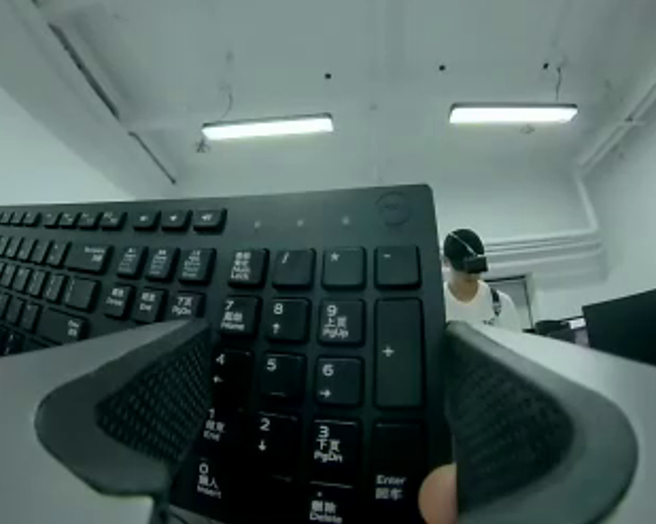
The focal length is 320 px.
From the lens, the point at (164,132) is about 3.45 meters away.
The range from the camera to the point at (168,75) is 2.60 meters.
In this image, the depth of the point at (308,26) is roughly 2.13 meters.
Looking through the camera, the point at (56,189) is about 2.24 meters away.
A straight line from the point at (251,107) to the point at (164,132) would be 1.29 meters long.
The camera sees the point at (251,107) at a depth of 3.04 meters.
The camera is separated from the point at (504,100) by 2.81 meters.
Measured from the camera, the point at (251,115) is 3.16 meters away.
